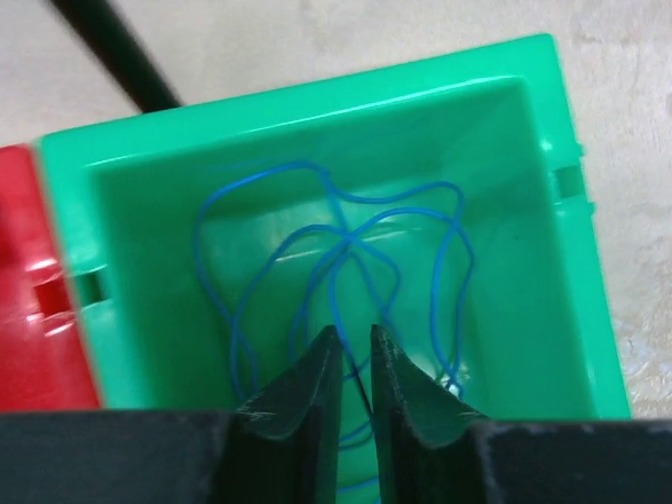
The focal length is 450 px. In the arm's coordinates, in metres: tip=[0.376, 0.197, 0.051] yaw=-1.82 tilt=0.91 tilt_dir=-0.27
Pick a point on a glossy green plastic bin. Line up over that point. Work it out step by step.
Glossy green plastic bin: at (477, 119)
Where the gripper would land: (355, 329)
Offset right in the picture ~ 0.033 m
Offset up in the picture ~ 0.061 m
Picture right, in the arm's axes = (cos(yaw), sin(yaw)) = (cos(-1.82), sin(-1.82)) = (-0.247, -0.969)
Picture up, in the arm's axes = (-sin(yaw), cos(yaw)) = (0.969, -0.247)
Move = offset right * picture right + offset up * picture up = 0.033 * (-0.247, -0.969) + 0.061 * (0.969, -0.247) = (0.051, -0.047) m
Goal = tip + move = (0.376, 0.197) + (0.051, -0.047) = (0.427, 0.150) m
Length of the move = sqrt(0.051**2 + (-0.047)**2) = 0.069 m
Lined up already (within 0.02 m)? 0.069 >= 0.02, so no
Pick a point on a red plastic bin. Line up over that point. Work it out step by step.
Red plastic bin: at (37, 367)
Where the gripper would land: (355, 329)
Offset right in the picture ~ -0.124 m
Offset up in the picture ~ -0.014 m
Picture right, in the arm's axes = (cos(yaw), sin(yaw)) = (cos(-1.82), sin(-1.82)) = (-0.247, -0.969)
Picture up, in the arm's axes = (-sin(yaw), cos(yaw)) = (0.969, -0.247)
Move = offset right * picture right + offset up * picture up = -0.124 * (-0.247, -0.969) + (-0.014) * (0.969, -0.247) = (0.017, 0.124) m
Goal = tip + move = (0.376, 0.197) + (0.017, 0.124) = (0.393, 0.321) m
Length of the move = sqrt(0.017**2 + 0.124**2) = 0.125 m
Lined up already (within 0.02 m)? 0.125 >= 0.02, so no
